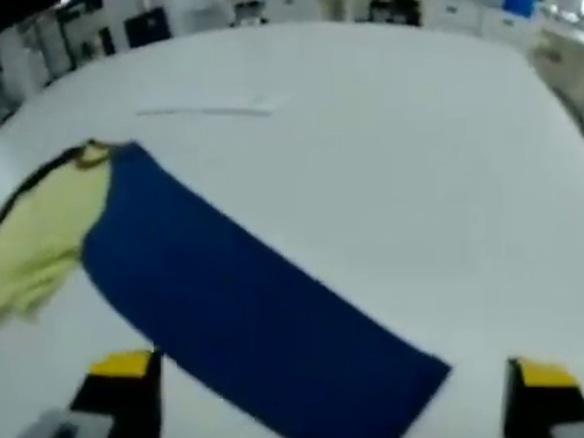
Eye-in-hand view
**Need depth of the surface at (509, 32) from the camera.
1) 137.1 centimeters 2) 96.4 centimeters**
1) 137.1 centimeters

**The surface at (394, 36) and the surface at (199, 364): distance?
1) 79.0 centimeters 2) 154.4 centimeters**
1) 79.0 centimeters

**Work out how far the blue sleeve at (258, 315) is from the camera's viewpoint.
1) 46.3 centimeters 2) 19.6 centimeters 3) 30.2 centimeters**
2) 19.6 centimeters

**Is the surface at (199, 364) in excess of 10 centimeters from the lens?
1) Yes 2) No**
1) Yes

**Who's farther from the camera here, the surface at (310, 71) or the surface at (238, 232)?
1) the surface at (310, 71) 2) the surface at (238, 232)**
1) the surface at (310, 71)

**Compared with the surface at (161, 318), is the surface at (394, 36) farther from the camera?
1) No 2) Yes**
2) Yes

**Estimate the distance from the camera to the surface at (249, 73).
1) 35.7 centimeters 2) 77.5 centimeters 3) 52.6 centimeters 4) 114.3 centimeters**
3) 52.6 centimeters

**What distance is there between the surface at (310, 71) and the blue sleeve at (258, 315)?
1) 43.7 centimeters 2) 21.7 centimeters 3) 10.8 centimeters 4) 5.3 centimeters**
1) 43.7 centimeters

